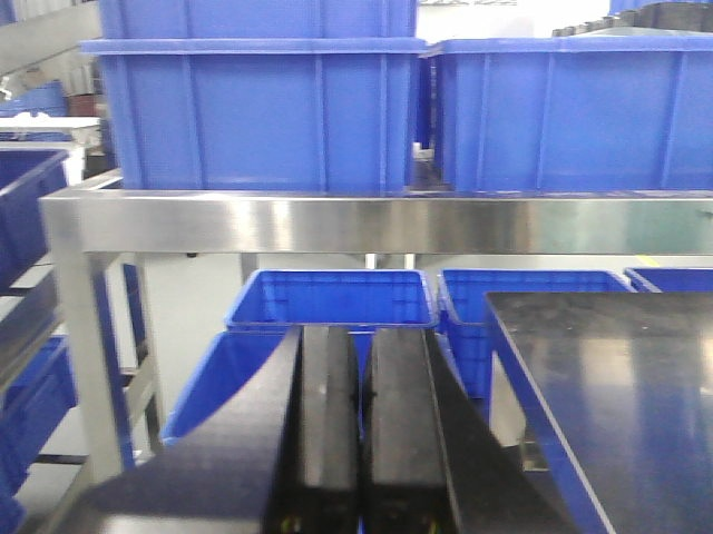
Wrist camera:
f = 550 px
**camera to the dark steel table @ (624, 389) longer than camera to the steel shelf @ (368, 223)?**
No

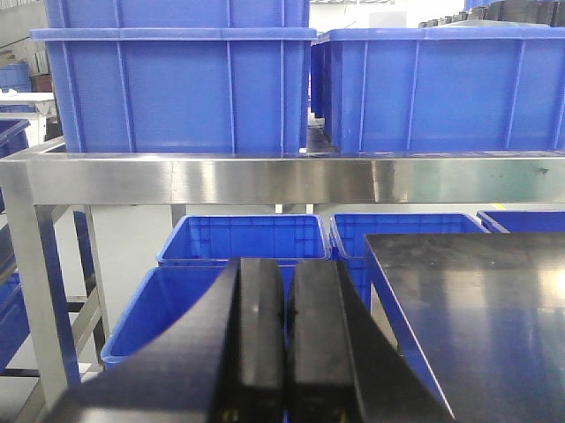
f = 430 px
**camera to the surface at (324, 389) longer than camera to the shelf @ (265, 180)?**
No

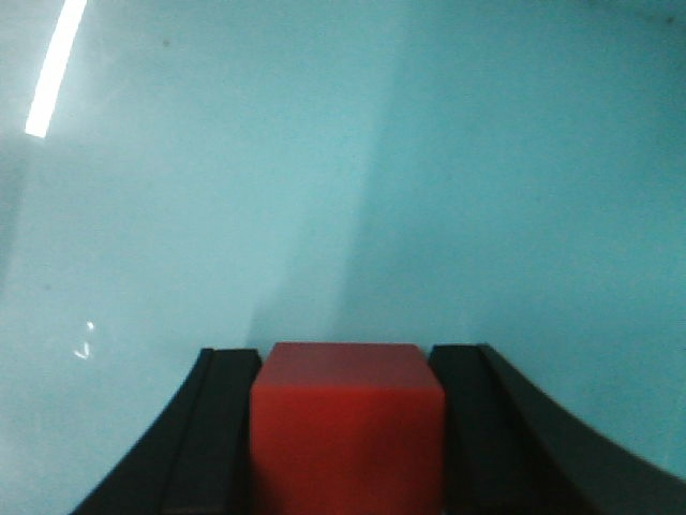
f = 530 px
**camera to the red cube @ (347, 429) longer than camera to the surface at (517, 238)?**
No

